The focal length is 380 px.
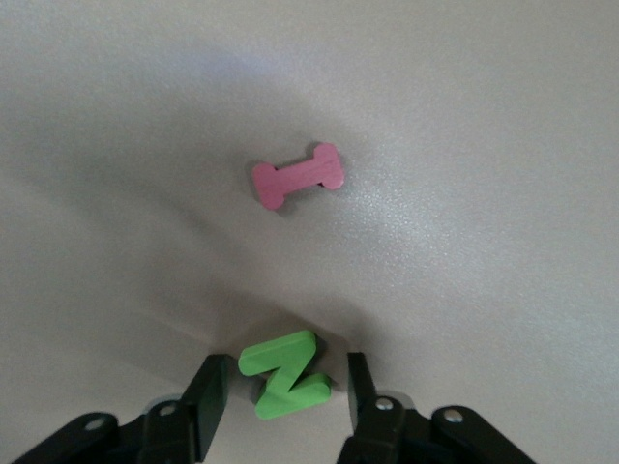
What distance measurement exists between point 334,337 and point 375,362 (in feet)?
0.070

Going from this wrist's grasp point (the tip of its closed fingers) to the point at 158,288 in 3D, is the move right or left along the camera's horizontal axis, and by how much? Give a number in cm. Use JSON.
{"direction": "left", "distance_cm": 4.9}

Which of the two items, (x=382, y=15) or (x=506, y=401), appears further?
(x=506, y=401)

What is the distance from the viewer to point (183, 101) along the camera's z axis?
0.136 metres

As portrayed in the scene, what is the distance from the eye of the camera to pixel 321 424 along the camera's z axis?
0.160m

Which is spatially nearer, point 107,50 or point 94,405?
point 107,50

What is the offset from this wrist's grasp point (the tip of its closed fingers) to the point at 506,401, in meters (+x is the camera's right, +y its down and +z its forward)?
(0.097, 0.015, 0.001)

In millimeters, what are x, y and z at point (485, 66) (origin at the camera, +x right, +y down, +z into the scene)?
(66, -64, 141)

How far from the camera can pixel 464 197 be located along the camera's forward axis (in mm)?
149

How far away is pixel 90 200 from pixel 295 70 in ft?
0.297

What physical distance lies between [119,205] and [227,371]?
7.9 centimetres

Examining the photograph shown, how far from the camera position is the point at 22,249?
0.460ft

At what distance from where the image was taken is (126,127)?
0.136 meters

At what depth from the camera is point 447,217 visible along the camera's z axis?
0.491 feet

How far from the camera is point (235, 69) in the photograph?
0.136 m

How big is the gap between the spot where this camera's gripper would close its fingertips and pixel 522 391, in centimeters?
10.5

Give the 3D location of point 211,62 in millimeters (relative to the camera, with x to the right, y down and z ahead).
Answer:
(-36, -62, 135)

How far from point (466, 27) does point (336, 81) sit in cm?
5.3

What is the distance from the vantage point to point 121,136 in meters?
0.136

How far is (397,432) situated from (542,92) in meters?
0.135

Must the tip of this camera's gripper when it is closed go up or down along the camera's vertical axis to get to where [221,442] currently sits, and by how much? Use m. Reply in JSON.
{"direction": "down", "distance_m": 0.029}

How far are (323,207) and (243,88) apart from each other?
0.053m

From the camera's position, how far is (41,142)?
135mm

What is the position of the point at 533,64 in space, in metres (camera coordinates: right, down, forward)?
(0.085, -0.065, 0.142)

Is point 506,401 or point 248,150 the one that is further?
point 506,401
